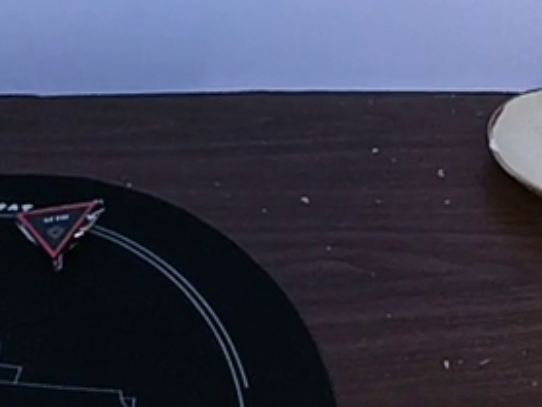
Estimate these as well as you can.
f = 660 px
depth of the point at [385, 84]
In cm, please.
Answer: 61.7 centimetres.
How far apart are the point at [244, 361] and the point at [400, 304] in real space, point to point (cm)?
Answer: 10.6 centimetres.
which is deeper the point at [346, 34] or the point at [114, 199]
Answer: The point at [346, 34].
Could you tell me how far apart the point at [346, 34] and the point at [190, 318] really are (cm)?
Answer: 31.5 centimetres.
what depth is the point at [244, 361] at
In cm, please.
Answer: 37.4 centimetres.
